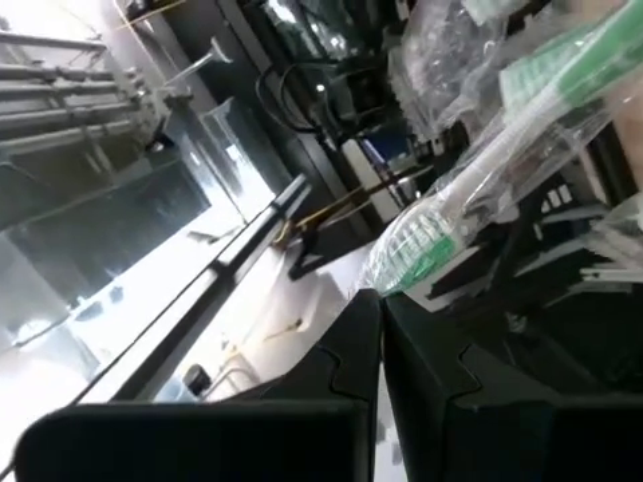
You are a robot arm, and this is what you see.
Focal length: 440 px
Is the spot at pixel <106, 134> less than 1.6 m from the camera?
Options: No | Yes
No
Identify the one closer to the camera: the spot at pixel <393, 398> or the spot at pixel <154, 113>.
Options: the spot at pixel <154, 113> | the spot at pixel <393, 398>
the spot at pixel <393, 398>
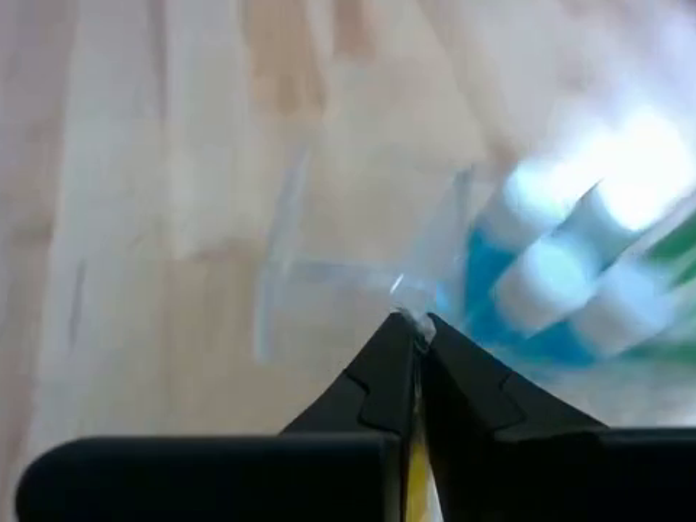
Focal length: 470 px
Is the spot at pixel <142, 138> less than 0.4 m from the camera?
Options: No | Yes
Yes
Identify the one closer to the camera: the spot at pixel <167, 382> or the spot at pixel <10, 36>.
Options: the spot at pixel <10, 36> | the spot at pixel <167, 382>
the spot at pixel <167, 382>
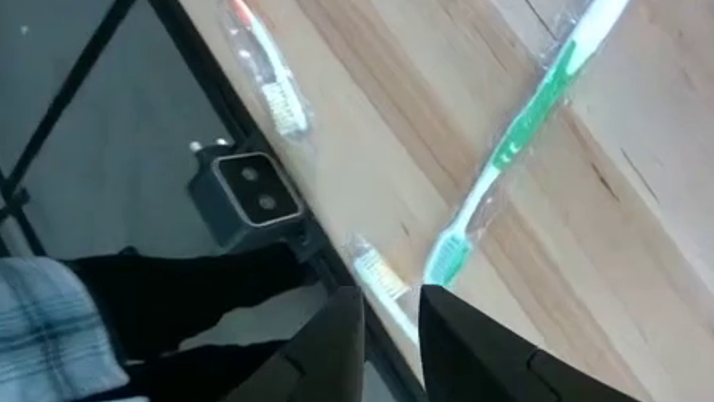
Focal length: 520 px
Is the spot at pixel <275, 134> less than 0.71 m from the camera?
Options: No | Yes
Yes
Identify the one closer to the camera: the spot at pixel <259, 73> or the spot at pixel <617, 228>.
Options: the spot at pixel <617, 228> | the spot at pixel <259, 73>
the spot at pixel <617, 228>
